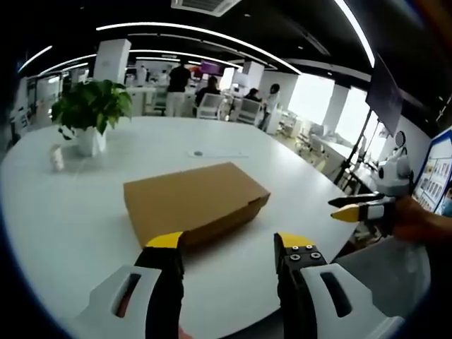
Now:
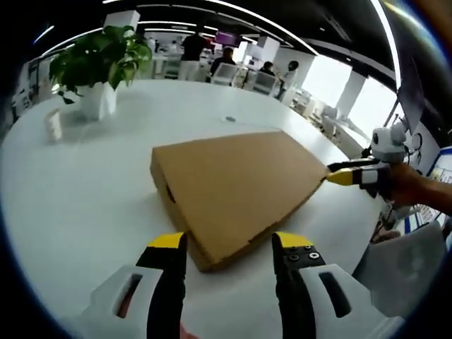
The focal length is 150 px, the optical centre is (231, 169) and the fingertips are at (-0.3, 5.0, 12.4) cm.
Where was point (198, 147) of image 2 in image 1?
[165, 182]
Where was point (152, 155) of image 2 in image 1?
[124, 188]
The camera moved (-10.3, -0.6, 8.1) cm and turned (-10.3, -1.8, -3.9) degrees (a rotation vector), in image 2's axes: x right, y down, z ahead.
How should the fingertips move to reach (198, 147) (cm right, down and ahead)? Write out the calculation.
Match in image 1: (165, 182)
Lens distortion: too large to triangulate
Estimated depth: about 19.9 cm
Right of the camera = (x - centre x) * depth / focal length = (198 - 231) * 19.9 / 150 = -4.4 cm
Down from the camera = (y - centre y) * depth / focal length = (147 - 169) * 19.9 / 150 = -2.9 cm
From the fingertips = (right, down, depth) - fingertips = (-4.4, -2.9, 19.9) - (-0.3, 5.0, 12.4) = (-4.1, -7.9, 7.5) cm
Would closing now pinch that exact spot? no
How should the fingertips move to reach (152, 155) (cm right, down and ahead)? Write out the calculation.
Match in image 1: (124, 188)
Lens distortion: too large to triangulate
Estimated depth: about 17.7 cm
Right of the camera: about -10.4 cm
Down from the camera: about -1.9 cm
From the fingertips = (right, down, depth) - fingertips = (-10.4, -1.9, 17.7) - (-0.3, 5.0, 12.4) = (-10.1, -6.9, 5.3) cm
Would closing now pinch that exact spot? no
